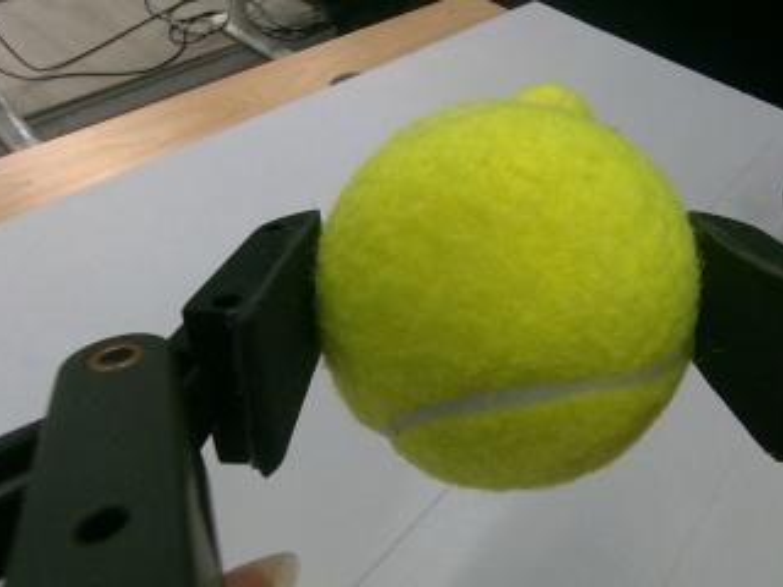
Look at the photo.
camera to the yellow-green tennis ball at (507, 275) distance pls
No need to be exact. About 3 in from the camera.
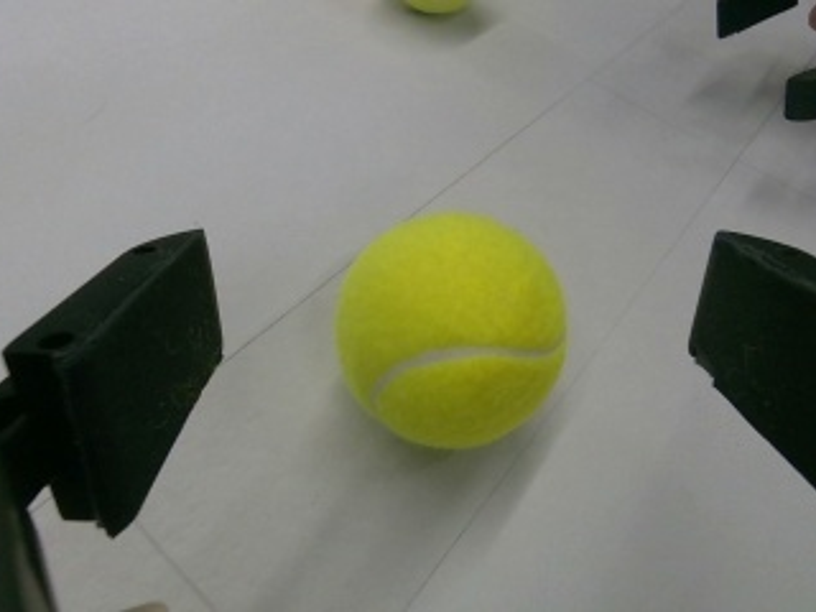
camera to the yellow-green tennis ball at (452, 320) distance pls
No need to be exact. About 5 in from the camera.
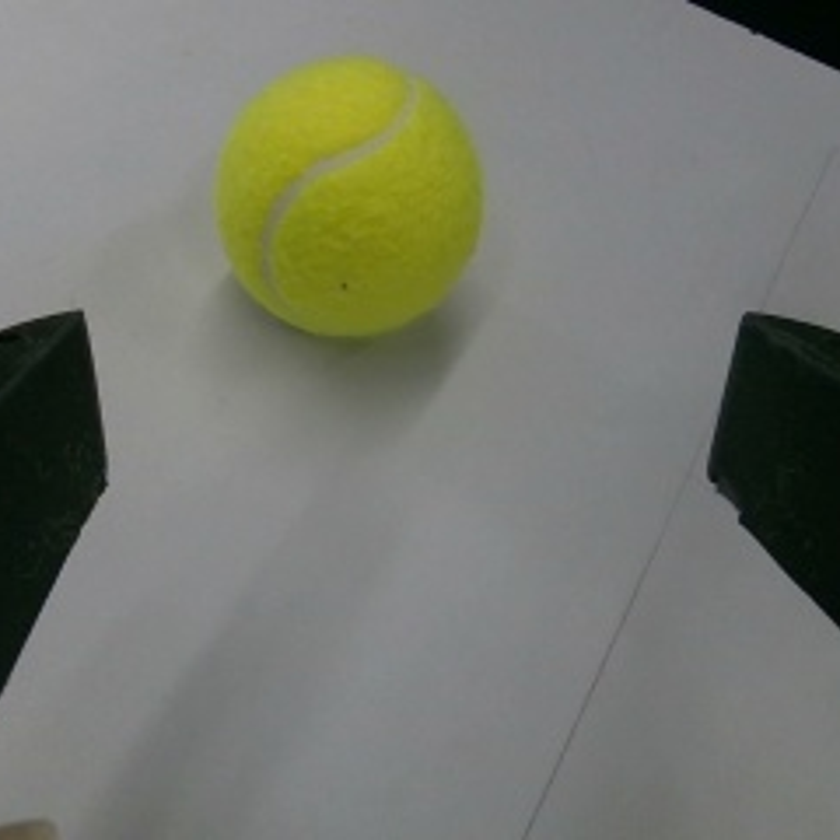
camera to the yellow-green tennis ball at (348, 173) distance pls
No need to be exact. About 6 in from the camera.
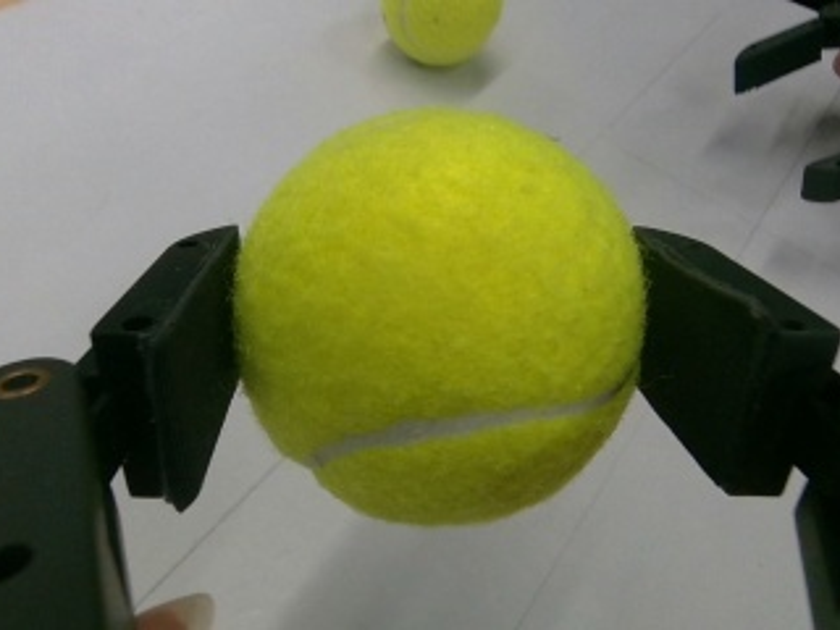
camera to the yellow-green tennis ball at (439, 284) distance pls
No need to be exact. About 3 in from the camera.
